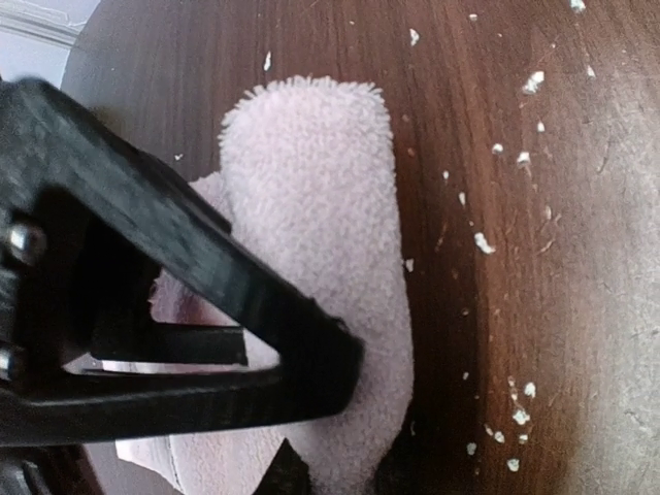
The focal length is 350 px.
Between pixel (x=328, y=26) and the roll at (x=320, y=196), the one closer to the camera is the roll at (x=320, y=196).
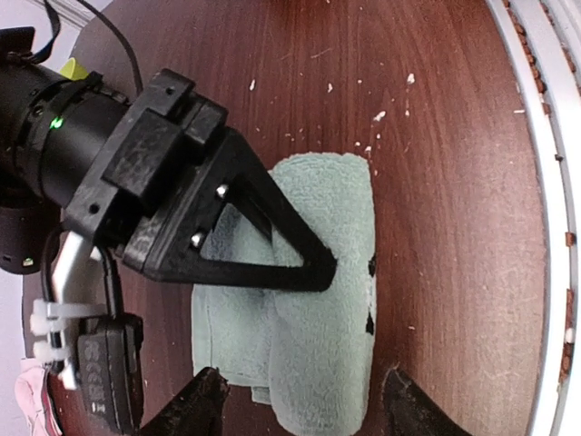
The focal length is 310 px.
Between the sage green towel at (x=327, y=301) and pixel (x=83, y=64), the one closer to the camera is the sage green towel at (x=327, y=301).
